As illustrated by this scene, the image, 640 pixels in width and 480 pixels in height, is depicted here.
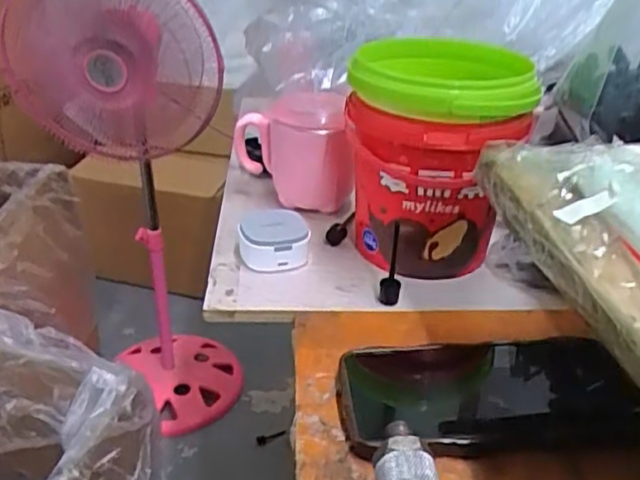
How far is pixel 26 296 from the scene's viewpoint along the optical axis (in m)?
1.085

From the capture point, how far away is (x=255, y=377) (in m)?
1.604

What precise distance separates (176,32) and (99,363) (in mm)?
506

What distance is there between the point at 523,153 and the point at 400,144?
4.12 inches

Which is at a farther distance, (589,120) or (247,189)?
(247,189)

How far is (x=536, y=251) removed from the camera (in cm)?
29.3

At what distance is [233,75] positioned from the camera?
5.126ft

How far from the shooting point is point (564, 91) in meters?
0.458

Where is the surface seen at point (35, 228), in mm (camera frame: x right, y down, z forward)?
(-530, -22, 1214)

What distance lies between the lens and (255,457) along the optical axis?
1.264 meters

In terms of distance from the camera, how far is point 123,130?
1.082 metres

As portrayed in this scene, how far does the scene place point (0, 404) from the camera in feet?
2.496

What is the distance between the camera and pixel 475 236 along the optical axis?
47.8cm

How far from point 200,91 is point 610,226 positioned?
3.197 ft

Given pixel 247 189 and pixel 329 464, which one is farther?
pixel 247 189

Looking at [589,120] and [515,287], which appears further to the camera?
[515,287]

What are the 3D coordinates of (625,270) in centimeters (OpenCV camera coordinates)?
(11.6, 1.2, 24.9)

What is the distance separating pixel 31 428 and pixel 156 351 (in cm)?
66.8

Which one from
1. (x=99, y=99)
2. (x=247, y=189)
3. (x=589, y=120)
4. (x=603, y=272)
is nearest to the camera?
(x=603, y=272)

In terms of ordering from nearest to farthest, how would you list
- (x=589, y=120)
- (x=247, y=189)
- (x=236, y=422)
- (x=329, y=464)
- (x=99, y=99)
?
(x=329, y=464) < (x=589, y=120) < (x=247, y=189) < (x=99, y=99) < (x=236, y=422)

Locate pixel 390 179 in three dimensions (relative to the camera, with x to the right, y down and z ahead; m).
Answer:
(0.050, -0.043, 0.460)

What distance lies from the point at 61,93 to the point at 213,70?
247mm

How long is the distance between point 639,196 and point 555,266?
0.045 metres
